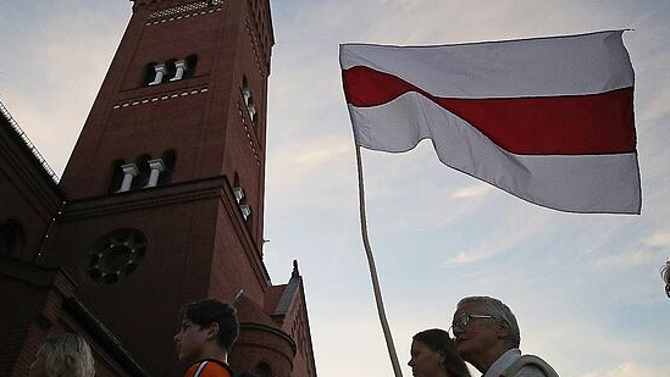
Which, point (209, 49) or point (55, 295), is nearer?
point (55, 295)

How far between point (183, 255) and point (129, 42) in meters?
13.3

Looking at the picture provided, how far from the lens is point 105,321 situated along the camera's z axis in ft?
44.9

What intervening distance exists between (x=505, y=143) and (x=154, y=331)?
11259 millimetres

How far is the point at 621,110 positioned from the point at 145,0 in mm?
25724

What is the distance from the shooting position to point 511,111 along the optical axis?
14.6 ft

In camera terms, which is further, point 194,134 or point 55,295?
point 194,134

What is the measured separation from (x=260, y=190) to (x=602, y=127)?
1937cm

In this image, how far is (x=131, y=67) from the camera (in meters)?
22.5

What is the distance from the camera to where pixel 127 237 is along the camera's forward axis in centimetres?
1579

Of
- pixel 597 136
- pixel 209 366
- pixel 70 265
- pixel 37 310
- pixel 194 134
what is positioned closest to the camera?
pixel 209 366

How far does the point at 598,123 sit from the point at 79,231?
15.1m

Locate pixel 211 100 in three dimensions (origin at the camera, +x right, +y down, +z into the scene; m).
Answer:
(-4.44, -3.14, 20.08)

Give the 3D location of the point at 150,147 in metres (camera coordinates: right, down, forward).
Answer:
(-6.26, -1.41, 18.80)

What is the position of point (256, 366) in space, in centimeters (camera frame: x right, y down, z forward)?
(-212, 478, 1493)

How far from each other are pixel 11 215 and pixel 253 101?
12232 millimetres

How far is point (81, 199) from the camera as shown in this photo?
16761 millimetres

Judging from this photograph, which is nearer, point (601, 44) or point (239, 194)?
point (601, 44)

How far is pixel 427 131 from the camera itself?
435 centimetres

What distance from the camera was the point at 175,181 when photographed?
1723cm

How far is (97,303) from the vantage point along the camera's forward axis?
46.6ft

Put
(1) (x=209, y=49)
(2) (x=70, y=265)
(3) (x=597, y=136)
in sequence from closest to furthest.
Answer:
(3) (x=597, y=136) → (2) (x=70, y=265) → (1) (x=209, y=49)

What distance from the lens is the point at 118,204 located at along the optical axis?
53.9ft
